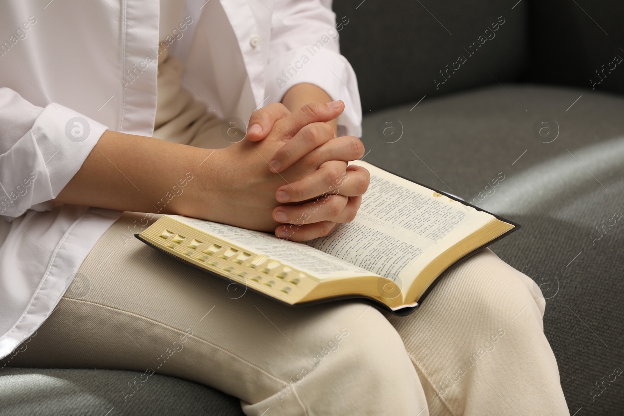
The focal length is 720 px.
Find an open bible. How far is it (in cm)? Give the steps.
Pixel: (348, 254)
Endpoints: (139, 239), (516, 226)
Span in pixels = sqrt((516 - 139)^2 + (239 - 226)^2) = 377 px
Physical span ≈ 25.0 cm
Distance = focal length * physical span / span in pixels = 720 * 25.0 / 377 = 47.7 cm
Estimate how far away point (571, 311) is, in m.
0.644
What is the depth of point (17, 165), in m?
0.472
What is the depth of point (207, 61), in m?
0.640
